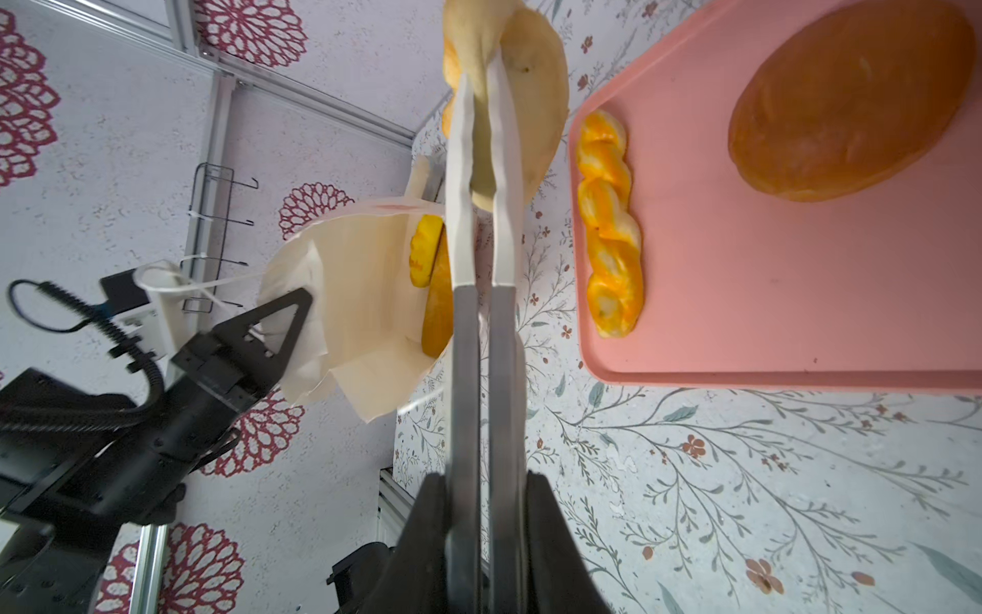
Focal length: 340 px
Prompt: Hey, could you tell me where the yellow loaf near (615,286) sits relative to the gripper camera? Give me x, y, z in centimetres, with the axes defined as x right, y down, z forward.
Response: (10.7, -0.9, 28.8)

